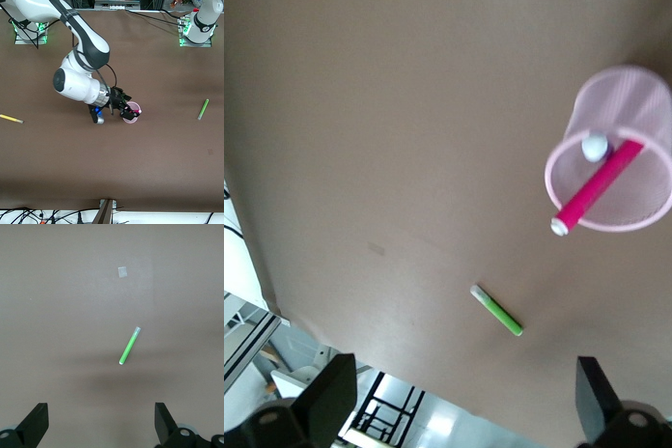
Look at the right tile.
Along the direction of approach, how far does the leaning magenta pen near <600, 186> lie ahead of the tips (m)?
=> 0.105 m
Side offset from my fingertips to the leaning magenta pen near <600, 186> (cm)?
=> 8.5 cm right
